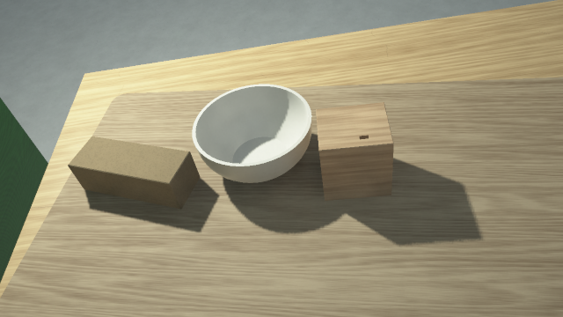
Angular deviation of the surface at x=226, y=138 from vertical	45 degrees
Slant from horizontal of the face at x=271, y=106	68 degrees
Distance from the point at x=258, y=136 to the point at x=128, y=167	148 mm
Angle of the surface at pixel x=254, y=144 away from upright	90 degrees
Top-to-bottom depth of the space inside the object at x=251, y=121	52 mm
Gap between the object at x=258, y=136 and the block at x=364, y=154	6 mm
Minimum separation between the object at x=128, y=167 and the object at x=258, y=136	8 mm
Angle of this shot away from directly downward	44 degrees
